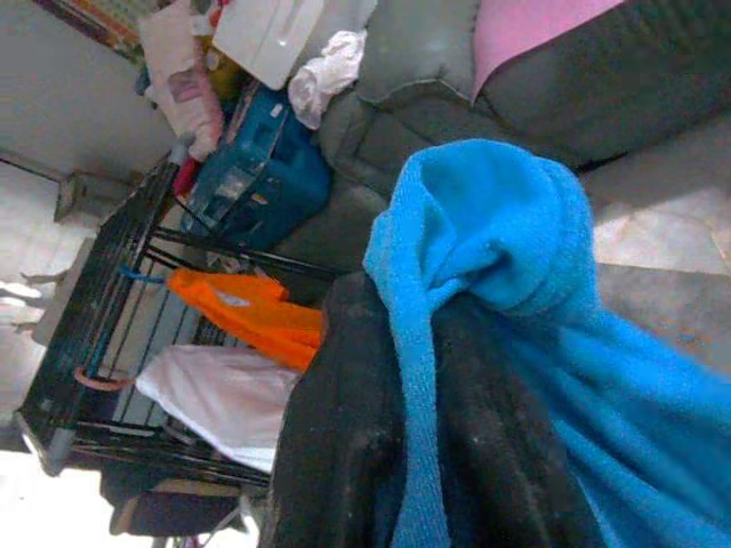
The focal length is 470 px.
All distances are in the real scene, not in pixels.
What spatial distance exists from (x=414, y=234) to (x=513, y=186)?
0.02 metres

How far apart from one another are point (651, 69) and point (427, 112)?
389mm

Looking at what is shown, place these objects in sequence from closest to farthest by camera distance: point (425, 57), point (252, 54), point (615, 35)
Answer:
point (615, 35) → point (425, 57) → point (252, 54)

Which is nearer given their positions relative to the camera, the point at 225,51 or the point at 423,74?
the point at 423,74

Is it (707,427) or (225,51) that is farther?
(225,51)

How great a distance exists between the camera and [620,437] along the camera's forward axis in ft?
0.29

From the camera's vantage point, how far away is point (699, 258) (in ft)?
2.65

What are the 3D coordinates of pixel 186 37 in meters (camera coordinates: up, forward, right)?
(0.610, 1.168, -0.462)

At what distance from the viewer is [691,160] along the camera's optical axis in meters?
0.88

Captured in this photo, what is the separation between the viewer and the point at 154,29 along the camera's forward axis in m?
1.20

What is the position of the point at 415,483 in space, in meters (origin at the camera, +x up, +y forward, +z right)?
(-0.029, 0.062, 0.007)

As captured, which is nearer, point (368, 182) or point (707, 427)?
point (707, 427)

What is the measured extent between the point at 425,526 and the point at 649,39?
834mm

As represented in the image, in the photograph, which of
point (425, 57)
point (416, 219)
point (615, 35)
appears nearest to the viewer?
point (416, 219)

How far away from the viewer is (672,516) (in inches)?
3.36

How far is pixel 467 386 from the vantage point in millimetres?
63

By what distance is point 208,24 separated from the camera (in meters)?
1.15

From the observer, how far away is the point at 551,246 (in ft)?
0.26

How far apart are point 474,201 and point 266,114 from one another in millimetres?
1106

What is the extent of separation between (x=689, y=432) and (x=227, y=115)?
4.396 ft

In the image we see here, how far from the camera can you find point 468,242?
0.279ft

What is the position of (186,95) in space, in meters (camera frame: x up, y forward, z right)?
(0.472, 1.200, -0.473)

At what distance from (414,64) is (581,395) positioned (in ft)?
2.79
